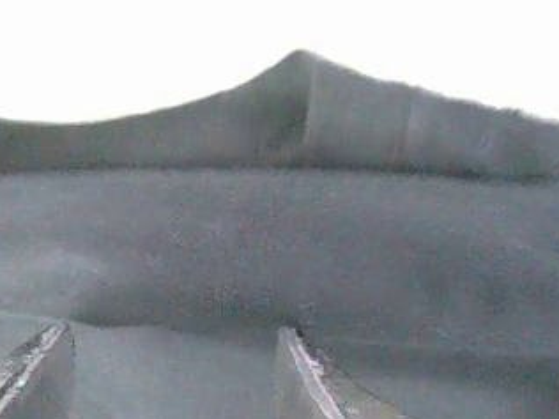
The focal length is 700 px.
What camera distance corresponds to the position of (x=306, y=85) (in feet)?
0.623

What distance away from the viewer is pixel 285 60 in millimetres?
192

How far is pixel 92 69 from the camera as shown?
0.203 m

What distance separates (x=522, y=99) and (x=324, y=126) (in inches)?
2.09

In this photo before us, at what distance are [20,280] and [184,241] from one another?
0.048m

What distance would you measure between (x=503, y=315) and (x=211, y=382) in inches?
3.14

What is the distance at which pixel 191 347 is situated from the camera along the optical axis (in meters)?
0.193

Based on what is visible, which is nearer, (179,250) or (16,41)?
(179,250)

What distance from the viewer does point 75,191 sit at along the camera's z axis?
189mm

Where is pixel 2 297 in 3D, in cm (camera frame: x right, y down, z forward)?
(-7.9, 2.5, 19.0)

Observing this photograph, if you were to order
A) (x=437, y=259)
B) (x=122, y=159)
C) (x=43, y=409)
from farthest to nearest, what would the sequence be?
(x=122, y=159) > (x=437, y=259) > (x=43, y=409)

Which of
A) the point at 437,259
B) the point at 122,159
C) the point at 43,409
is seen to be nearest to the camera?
the point at 43,409

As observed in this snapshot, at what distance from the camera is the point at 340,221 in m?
0.178

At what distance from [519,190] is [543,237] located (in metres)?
0.013

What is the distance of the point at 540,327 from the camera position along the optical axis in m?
0.178

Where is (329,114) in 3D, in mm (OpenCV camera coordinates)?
(13, -25, 187)

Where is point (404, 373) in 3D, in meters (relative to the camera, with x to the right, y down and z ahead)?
(0.033, 0.043, 0.186)

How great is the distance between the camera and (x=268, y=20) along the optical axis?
0.195m

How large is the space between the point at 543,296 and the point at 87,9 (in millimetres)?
144

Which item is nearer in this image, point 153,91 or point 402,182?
point 402,182

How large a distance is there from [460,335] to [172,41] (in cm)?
11.1

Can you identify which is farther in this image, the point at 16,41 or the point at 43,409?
the point at 16,41

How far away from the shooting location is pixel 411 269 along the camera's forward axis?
0.572ft
